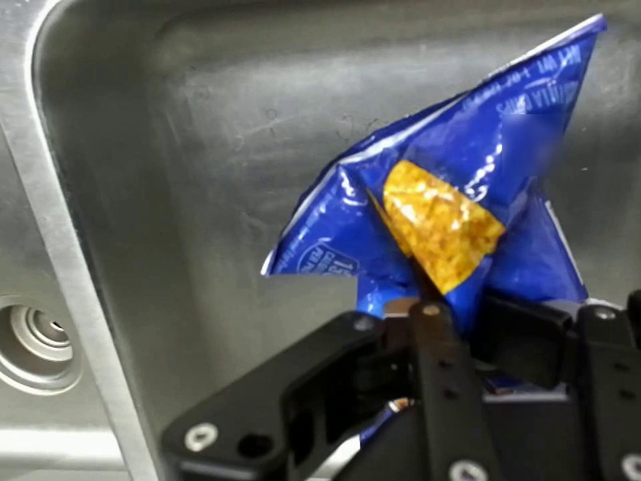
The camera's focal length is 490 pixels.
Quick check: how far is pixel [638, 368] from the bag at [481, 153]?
6.4 cm
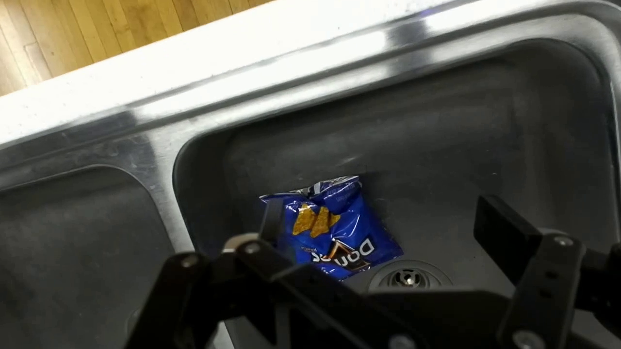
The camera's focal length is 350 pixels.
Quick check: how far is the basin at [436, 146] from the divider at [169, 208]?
28.9 cm
